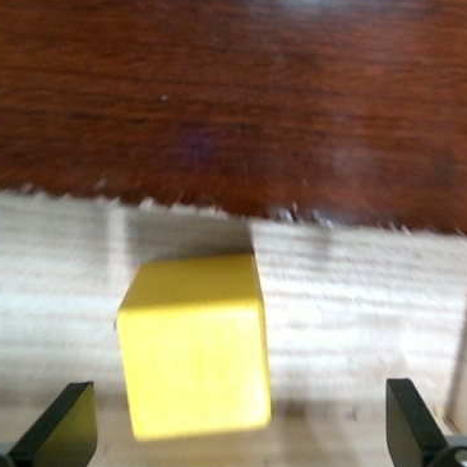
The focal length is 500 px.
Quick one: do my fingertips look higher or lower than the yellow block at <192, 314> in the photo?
In the photo, the fingertips appear lower than the yellow block at <192, 314>.

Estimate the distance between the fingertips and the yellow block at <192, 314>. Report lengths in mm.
It's 30 mm.

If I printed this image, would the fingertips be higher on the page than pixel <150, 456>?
Yes.

